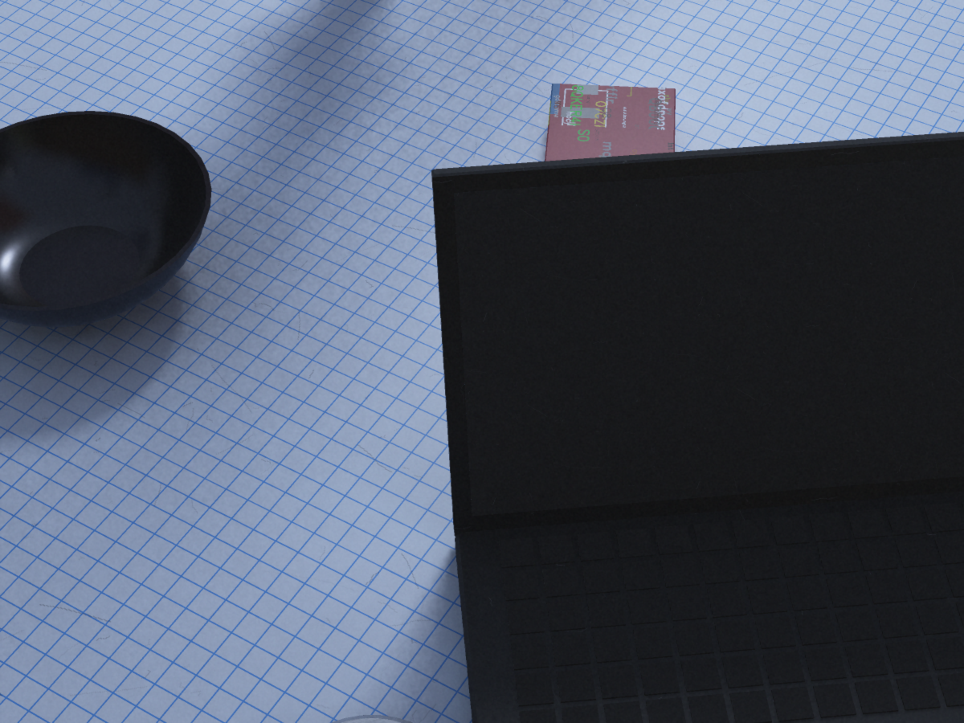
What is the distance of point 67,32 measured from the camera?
1131mm

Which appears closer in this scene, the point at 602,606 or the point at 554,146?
the point at 602,606

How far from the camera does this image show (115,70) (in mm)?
1103

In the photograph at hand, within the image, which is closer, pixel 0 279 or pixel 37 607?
pixel 37 607

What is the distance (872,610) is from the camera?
2.626 feet

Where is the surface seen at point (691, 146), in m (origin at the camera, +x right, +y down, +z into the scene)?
(0.127, -0.131, 1.044)

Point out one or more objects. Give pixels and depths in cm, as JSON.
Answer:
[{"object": "bowl", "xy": [93, 214], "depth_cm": 100.2}]

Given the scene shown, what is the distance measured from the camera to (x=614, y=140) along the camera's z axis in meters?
1.008

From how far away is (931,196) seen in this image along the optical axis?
770 millimetres

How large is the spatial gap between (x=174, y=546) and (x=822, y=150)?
1.196 ft

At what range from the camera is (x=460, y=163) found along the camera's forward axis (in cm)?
103.6

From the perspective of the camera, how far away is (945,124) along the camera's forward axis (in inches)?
41.49

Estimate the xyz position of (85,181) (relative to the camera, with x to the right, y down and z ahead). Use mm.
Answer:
(-232, -106, 1004)

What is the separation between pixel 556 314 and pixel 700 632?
16.2cm

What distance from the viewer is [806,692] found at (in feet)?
2.525

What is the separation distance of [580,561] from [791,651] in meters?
0.108

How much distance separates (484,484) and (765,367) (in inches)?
5.68

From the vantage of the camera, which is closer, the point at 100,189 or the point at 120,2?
the point at 100,189
